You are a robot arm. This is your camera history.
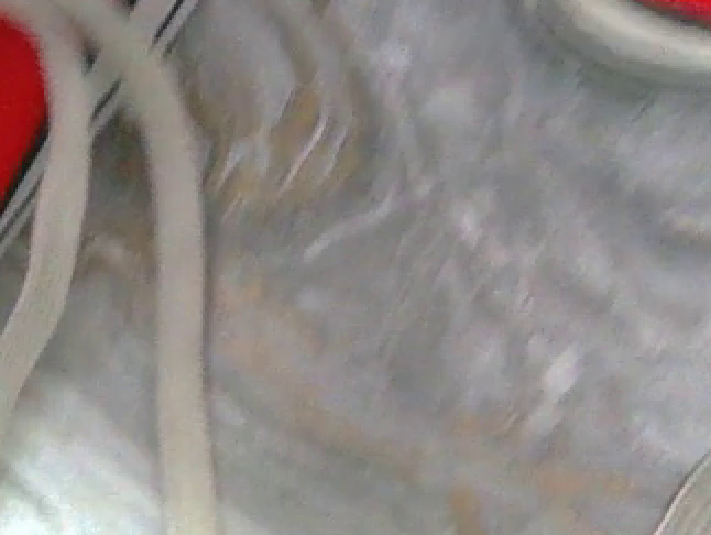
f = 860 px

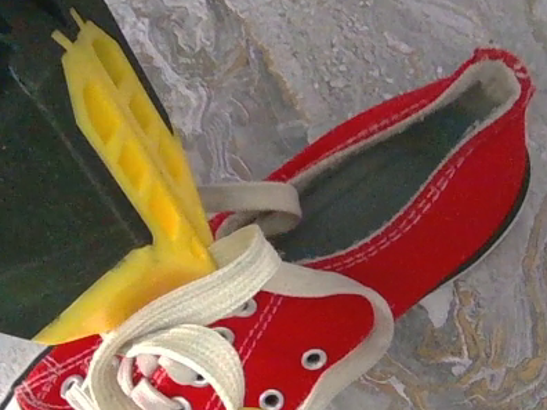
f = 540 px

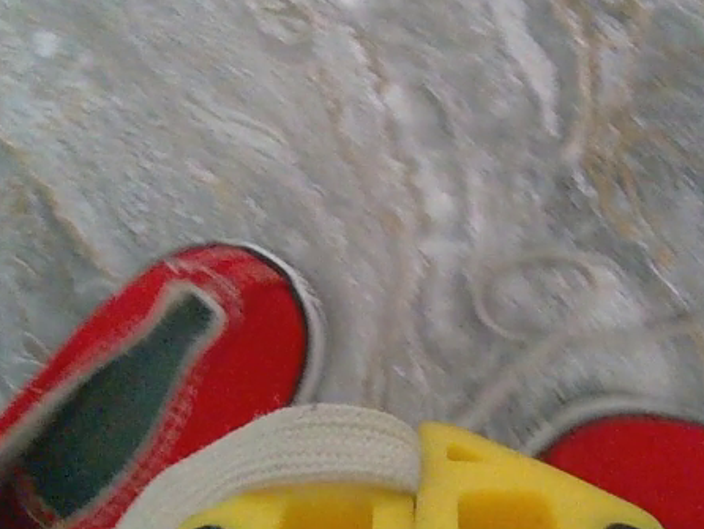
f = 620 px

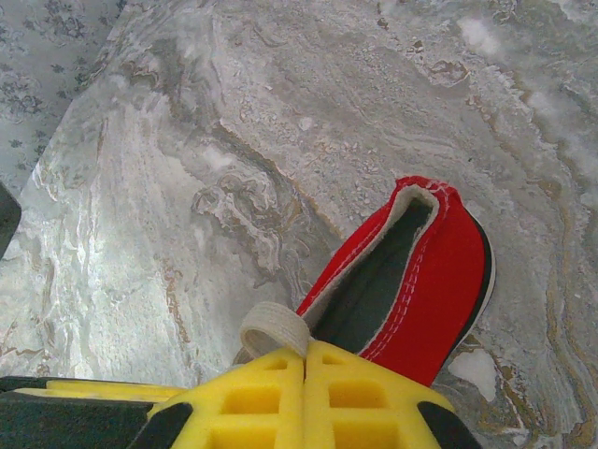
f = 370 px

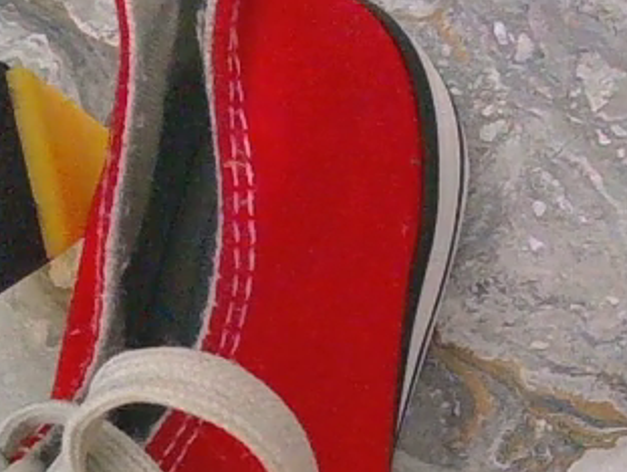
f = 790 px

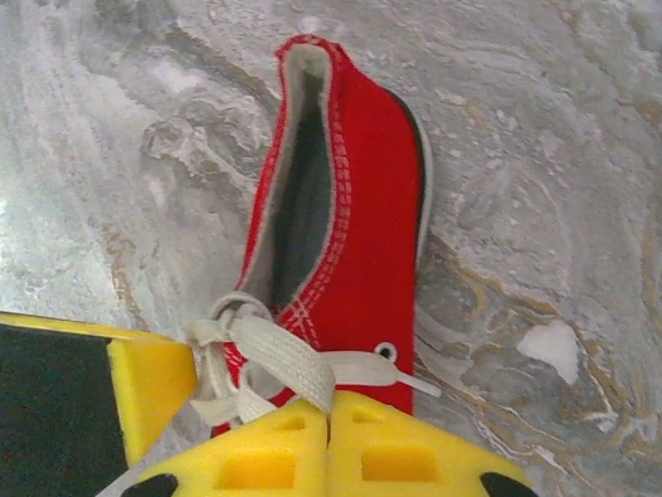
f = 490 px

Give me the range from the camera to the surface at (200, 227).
Approximately 9.6 inches
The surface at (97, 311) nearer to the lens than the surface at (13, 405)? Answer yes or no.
No
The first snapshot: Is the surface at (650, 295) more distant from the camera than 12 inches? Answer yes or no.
No
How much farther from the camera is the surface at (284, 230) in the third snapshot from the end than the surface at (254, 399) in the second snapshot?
2.6 inches
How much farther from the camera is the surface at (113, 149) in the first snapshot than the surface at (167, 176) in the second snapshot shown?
1.9 inches
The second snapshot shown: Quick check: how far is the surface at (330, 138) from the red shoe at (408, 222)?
Approximately 1.6 inches
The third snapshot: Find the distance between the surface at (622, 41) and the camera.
Approximately 8.1 inches
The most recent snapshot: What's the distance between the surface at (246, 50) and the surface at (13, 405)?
Approximately 7.6 inches
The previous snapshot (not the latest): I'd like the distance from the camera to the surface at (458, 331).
Approximately 6.1 inches
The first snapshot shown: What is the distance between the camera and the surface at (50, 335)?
Approximately 6.3 inches
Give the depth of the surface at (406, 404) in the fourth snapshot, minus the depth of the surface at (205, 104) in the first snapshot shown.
-4.1 inches
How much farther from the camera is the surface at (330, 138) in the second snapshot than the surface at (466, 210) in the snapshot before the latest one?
1.0 inches
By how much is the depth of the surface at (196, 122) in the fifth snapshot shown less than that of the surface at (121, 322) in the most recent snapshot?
4.8 inches
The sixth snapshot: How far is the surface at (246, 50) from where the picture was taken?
Approximately 9.8 inches
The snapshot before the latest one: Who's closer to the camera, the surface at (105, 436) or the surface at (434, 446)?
The surface at (105, 436)
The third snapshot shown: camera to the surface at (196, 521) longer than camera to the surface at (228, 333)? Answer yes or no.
No
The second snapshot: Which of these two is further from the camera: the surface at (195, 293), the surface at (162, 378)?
The surface at (162, 378)
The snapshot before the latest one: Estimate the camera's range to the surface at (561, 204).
Approximately 5.9 inches
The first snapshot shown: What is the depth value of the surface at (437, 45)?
Approximately 6.6 inches
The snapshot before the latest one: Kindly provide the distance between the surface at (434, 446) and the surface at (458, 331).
Approximately 0.9 inches
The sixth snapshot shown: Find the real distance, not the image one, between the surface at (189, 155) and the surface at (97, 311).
Approximately 3.9 inches
